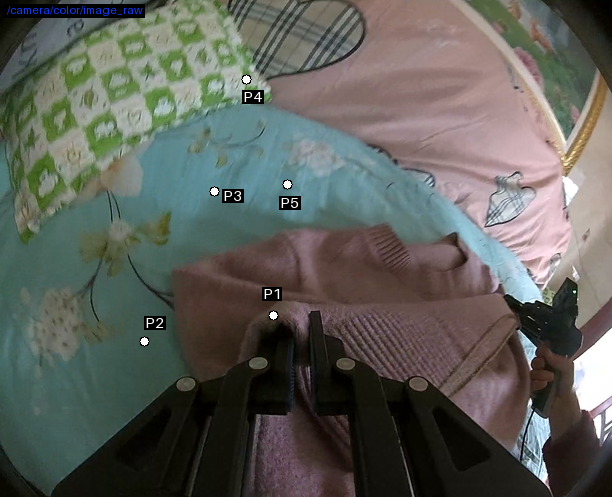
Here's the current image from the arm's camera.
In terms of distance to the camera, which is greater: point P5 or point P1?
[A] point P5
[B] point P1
[A] point P5
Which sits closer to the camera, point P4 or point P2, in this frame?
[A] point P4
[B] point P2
[B] point P2
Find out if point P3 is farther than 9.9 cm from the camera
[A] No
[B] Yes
[B] Yes
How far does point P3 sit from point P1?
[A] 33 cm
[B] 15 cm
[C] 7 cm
[B] 15 cm
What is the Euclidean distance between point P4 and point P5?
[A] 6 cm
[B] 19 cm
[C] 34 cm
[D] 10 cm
[B] 19 cm
